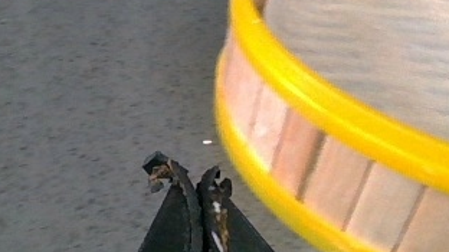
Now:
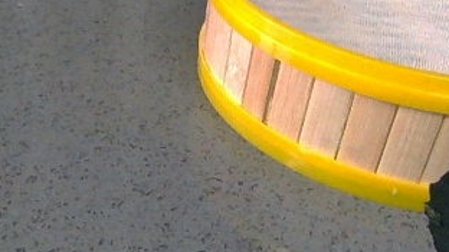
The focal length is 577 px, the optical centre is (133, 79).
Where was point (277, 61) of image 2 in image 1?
[322, 132]
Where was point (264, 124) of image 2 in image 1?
[299, 202]
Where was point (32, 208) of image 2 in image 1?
out of view
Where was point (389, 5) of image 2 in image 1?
[442, 32]
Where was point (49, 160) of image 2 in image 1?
[30, 247]
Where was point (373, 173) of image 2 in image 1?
out of view
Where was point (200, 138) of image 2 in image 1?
hidden
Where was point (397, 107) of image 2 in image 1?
out of view
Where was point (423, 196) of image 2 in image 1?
out of view
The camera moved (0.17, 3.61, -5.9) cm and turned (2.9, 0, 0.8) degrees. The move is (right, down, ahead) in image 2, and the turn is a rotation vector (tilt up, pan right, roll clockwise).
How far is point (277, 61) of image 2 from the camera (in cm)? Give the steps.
Match in image 1: (322, 132)
Lens distortion: small
Corrected for the turn = (322, 132) rotated by (-2.9, 0, -0.8) degrees = (324, 159)
Shift in y = 159 - 61 = 98 px
Pixels from centre = 159 - 79 = 80 px
Depth = (focal length * move down - pixels from centre * move ahead) / shift = (577 * 3.61 - 80 * (-5.9)) / 98 = (2082.97 - (-472)) / 98 = 2554.97 / 98 = 26.1 cm
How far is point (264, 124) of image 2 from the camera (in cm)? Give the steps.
Match in image 1: (299, 202)
Lens distortion: small
Corrected for the turn = (299, 202) rotated by (-2.9, 0, -0.8) degrees = (303, 231)
Shift in y = 231 - 124 = 107 px
Pixels from centre = 231 - 79 = 152 px
Depth = (focal length * move down - pixels from centre * move ahead) / shift = (577 * 3.61 - 152 * (-5.9)) / 107 = (2082.97 - (-896.8)) / 107 = 2979.77 / 107 = 27.8 cm
